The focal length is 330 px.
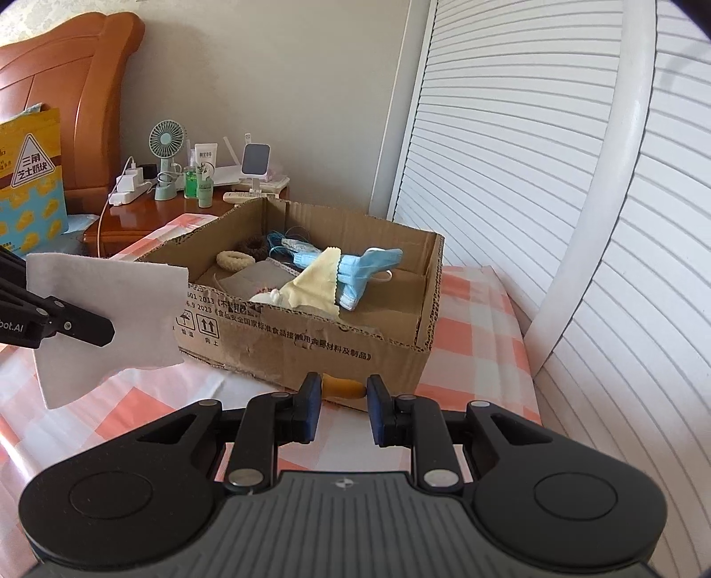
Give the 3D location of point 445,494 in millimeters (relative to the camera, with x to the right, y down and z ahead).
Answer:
(20, 38, 57)

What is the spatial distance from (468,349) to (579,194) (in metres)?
0.242

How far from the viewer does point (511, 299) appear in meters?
0.460

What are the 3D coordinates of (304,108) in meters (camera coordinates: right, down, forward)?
(-0.121, -0.571, 0.843)

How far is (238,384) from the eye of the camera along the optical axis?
250 mm

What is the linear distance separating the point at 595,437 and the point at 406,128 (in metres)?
0.914

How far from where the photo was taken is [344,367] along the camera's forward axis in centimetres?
22.0

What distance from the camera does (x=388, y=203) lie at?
1.033 meters

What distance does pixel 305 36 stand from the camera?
710 mm

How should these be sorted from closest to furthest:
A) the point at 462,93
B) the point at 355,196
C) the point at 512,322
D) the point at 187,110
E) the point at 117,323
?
the point at 117,323 → the point at 512,322 → the point at 462,93 → the point at 187,110 → the point at 355,196

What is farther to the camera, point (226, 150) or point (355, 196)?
point (355, 196)

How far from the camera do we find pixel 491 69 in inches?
18.14

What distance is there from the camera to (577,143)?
306 mm

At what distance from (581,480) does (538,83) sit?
535mm

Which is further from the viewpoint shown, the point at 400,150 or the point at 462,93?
the point at 400,150

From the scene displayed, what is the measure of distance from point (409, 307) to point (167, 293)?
0.783 feet

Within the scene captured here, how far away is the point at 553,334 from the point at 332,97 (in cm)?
86.2

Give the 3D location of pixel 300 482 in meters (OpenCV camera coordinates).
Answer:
(-0.009, 0.036, 0.060)

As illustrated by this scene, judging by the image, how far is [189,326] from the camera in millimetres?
246

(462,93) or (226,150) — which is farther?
(226,150)

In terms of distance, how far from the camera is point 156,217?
63.7 centimetres

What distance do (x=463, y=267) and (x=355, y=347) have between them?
365 mm

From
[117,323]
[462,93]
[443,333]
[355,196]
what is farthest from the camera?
[355,196]
